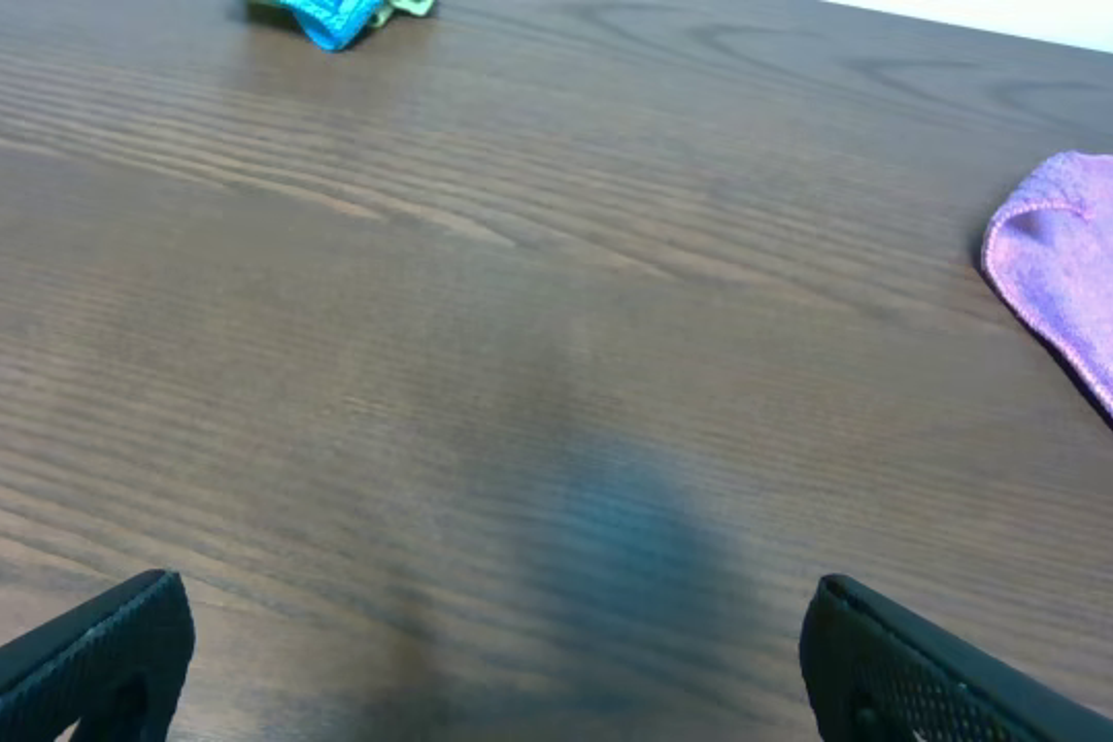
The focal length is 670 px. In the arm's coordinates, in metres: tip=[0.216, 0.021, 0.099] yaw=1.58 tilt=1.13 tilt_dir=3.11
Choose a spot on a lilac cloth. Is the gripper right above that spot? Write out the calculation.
Lilac cloth: pixel (1066, 235)
Going straight down, the gripper lands: below the picture
Gap right in the picture ≈ 0.318 m
Gap up in the picture ≈ 0.247 m
Picture right, in the arm's axes = (cos(yaw), sin(yaw)) = (cos(1.58), sin(1.58)) = (-0.009, 1.000)
Picture up, in the arm's axes = (-sin(yaw), cos(yaw)) = (-1.000, -0.009)
Move = gap right × picture right + gap up × picture up = 0.318 × (-0.009, 1.000) + 0.247 × (-1.000, -0.009) = (-0.250, 0.316) m
Target = tip + move = (0.216, 0.021) + (-0.250, 0.316) = (-0.034, 0.337) m
Distance to move = √((-0.250)² + 0.316²) = 0.403 m
Lined up (within 0.02 m)? 0.403 ≥ 0.02, so no
